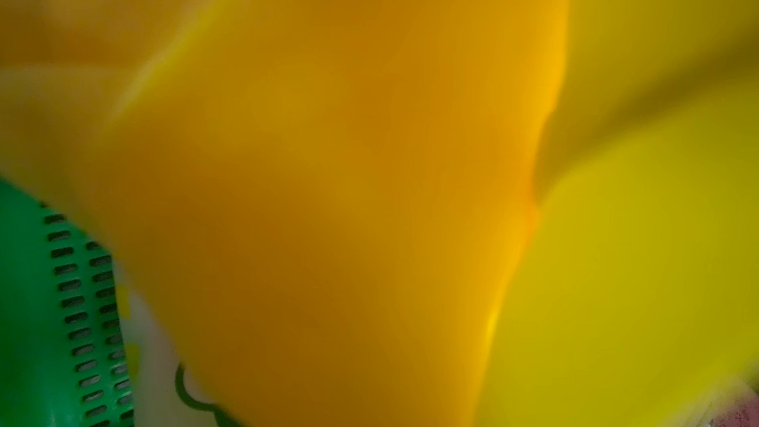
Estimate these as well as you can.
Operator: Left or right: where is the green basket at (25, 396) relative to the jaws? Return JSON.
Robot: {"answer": "left"}
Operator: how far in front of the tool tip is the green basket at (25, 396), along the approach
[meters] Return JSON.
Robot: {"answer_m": 0.016}
